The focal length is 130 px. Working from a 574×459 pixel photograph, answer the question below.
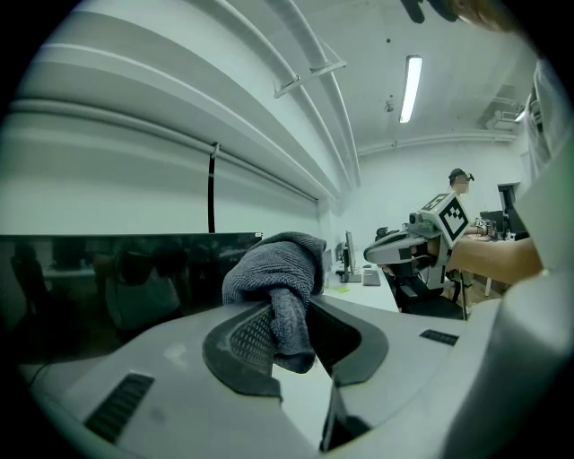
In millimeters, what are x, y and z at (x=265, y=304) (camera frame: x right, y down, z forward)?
(-14, 47, 77)

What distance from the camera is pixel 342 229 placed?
2.76m

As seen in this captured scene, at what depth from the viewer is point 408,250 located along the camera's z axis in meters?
0.18

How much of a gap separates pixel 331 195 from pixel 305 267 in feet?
7.93

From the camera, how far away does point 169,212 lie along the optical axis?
48.4 centimetres

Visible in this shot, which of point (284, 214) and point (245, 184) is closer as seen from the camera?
point (245, 184)

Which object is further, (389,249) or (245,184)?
(245,184)

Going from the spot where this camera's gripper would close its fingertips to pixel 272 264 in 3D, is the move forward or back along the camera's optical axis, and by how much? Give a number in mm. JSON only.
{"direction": "back", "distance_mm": 25}

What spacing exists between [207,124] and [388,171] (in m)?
3.01

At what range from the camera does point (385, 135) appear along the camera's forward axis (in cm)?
200.3

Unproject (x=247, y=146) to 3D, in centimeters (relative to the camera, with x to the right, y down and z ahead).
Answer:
(-26.4, -52.2, 76.1)

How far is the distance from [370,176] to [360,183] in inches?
25.09

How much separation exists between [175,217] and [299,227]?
1.20 m

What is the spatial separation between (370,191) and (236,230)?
2.68 metres

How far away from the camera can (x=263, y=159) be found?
3.047 feet

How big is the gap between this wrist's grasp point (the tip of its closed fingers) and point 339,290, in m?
0.98

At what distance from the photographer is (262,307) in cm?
7.4

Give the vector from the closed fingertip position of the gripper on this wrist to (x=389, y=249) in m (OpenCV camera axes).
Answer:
(0.160, -0.019, 0.086)

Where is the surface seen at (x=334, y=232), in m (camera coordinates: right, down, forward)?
(0.725, 0.059, 2.114)

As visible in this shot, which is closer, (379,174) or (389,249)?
(389,249)

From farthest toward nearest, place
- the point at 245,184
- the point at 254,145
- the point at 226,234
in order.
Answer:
the point at 245,184 > the point at 254,145 > the point at 226,234

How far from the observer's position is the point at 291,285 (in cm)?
8.1

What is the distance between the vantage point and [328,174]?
6.124 ft

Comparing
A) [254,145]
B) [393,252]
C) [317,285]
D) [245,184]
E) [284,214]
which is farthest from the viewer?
[284,214]

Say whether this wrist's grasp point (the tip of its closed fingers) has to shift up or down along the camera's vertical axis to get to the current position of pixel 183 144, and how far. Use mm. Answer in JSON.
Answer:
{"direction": "up", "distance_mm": 497}

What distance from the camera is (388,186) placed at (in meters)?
2.24

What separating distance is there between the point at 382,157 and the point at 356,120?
1.04 meters
